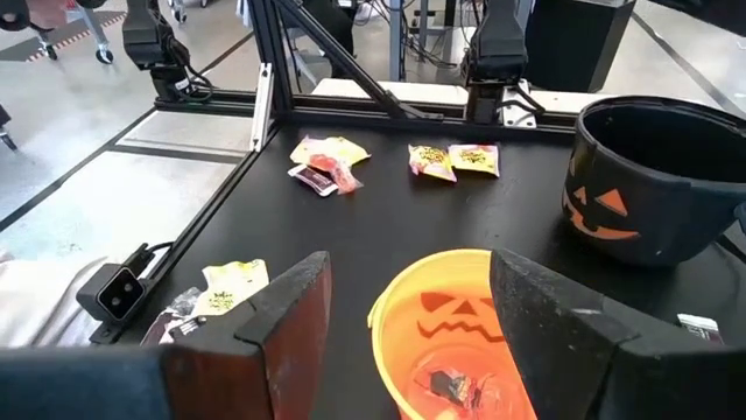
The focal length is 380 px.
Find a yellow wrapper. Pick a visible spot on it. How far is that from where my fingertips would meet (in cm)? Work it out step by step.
Where the fingertips would meet: pixel (407, 273), depth ≈ 10.9 cm
Yellow wrapper: pixel (472, 158), depth ≈ 57.2 cm
Forward = object depth - fingertip depth = 57.2 - 10.9 = 46.3 cm
Right of the fingertips ≈ 14.4 cm
Down from the fingertips ≈ -9.5 cm
Total distance = √(forward² + right² + down²) = √(46.3² + 14.4² + (-9.5)²) = 49.4 cm
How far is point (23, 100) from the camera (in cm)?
272.1
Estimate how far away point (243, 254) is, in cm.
45.8
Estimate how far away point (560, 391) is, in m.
0.074
